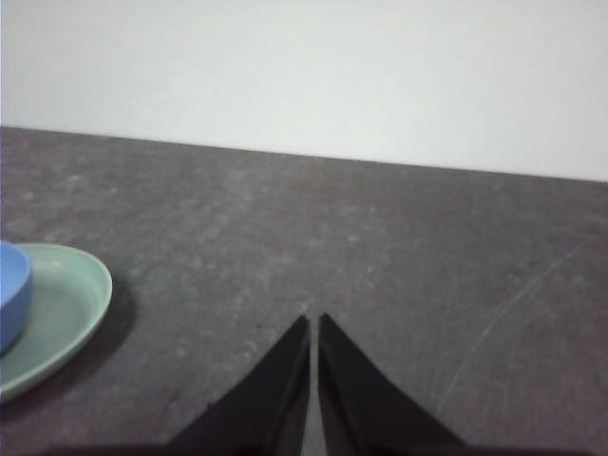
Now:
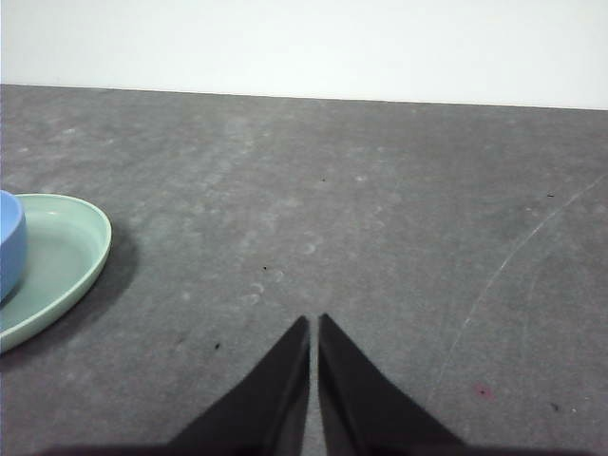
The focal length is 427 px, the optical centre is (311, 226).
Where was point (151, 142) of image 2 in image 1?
[153, 193]
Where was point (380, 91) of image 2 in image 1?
[373, 152]
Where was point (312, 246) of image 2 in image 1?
[304, 305]
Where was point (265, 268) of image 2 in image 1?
[258, 326]
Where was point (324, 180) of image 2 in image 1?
[318, 239]
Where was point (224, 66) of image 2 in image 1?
[227, 123]
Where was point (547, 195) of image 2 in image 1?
[528, 262]
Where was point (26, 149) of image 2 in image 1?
[31, 195]
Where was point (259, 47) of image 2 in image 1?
[261, 107]
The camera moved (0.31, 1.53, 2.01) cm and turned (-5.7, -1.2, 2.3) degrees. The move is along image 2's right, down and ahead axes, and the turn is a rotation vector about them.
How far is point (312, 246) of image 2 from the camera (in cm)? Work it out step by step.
In image 1: (304, 305)
Lens distortion: small
Without the rotation = (304, 305) rotated by (5.7, 1.2, -2.3) degrees = (315, 262)
Shift in y = 262 − 246 = 16 px
Pixels from centre = 262 − 226 = 36 px
Depth = (focal length × move down − pixels from centre × move ahead) ÷ shift = (427 × 1.53 − 36 × 2.01) ÷ 16 = (653.31 − 72.36) ÷ 16 = 580.95 ÷ 16 = 36.3 cm
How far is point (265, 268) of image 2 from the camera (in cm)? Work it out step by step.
In image 1: (258, 326)
Lens distortion: small
Without the rotation = (258, 326) rotated by (5.7, 1.2, -2.3) degrees = (271, 284)
Shift in y = 284 − 268 = 16 px
Pixels from centre = 284 − 226 = 58 px
Depth = (focal length × move down − pixels from centre × move ahead) ÷ shift = (427 × 1.53 − 58 × 2.01) ÷ 16 = (653.31 − 116.58) ÷ 16 = 536.73 ÷ 16 = 33.5 cm
